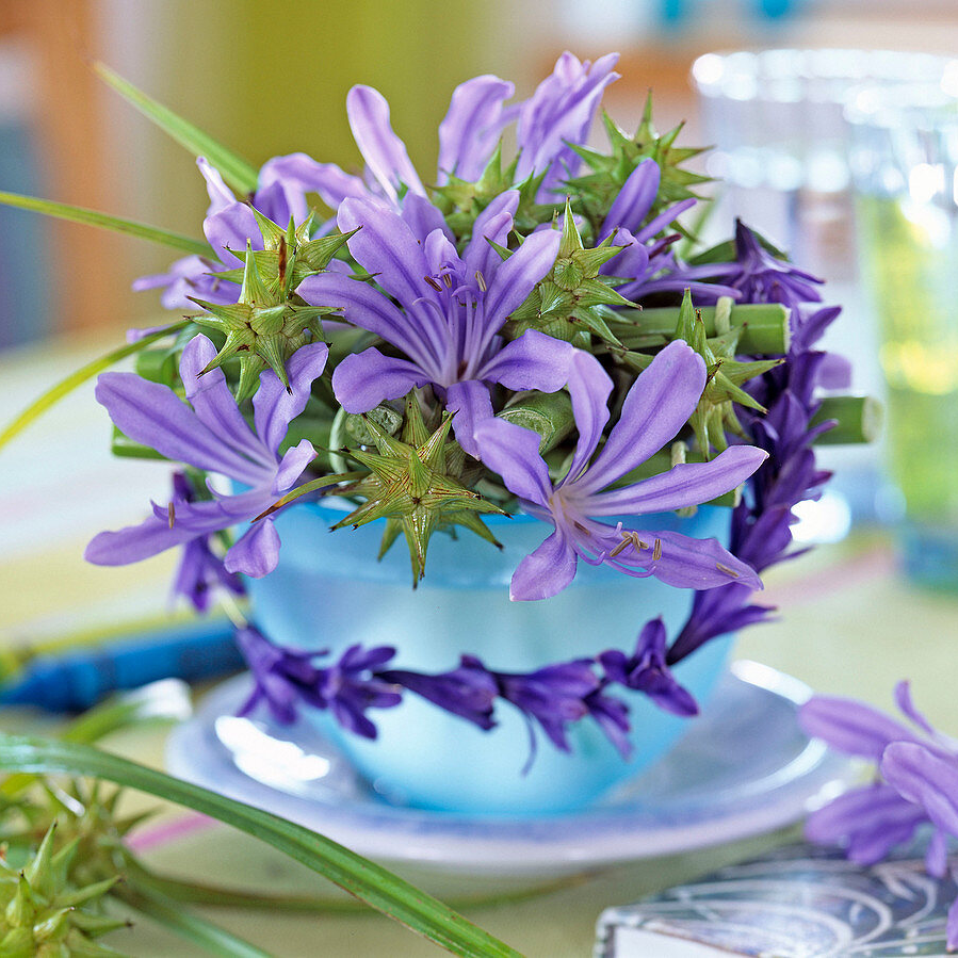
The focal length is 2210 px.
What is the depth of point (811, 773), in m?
0.471
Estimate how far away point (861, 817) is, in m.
0.447
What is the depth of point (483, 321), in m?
0.398
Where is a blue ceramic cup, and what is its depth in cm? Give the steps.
Position in the image: (485, 630)
Edge pixels: (248, 591), (702, 700)
Size in pixels = sqrt((702 - 248)^2 + (700 - 591)^2) = 467 px
Actual size ≈ 9.4 cm
Depth = focal length * actual size / size in pixels = 2210 * 9.4 / 467 = 44.5 cm
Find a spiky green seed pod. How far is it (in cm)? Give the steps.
Position in the image: (416, 486)
Edge pixels: (363, 418), (422, 577)
Size in pixels = sqrt((422 - 363)^2 + (577 - 418)^2) = 170 px
Actual size ≈ 3.0 cm
Depth = focal length * actual size / size in pixels = 2210 * 3.0 / 170 = 39.0 cm
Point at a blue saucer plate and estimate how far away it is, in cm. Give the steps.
Position in the image: (621, 826)
Edge pixels: (176, 774), (851, 774)
Size in pixels = 851 - 176 = 675 px
Actual size ≈ 14.4 cm
Depth = focal length * actual size / size in pixels = 2210 * 14.4 / 675 = 47.1 cm
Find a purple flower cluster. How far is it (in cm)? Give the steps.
Position in the image: (468, 376)
Edge pixels: (104, 376), (826, 476)
Size in pixels = sqrt((826 - 104)^2 + (476 - 376)^2) = 729 px
Actual size ≈ 13.4 cm
Depth = focal length * actual size / size in pixels = 2210 * 13.4 / 729 = 40.6 cm
